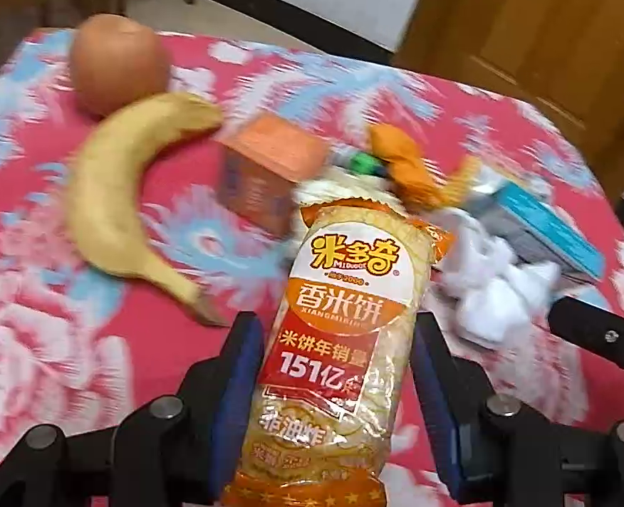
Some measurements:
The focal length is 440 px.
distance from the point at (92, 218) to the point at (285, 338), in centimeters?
12.8
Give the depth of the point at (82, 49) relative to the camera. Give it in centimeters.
22.8
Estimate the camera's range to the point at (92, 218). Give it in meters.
0.189
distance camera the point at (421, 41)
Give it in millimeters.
1362
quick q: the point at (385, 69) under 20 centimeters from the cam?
No
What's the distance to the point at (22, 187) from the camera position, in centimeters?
21.9
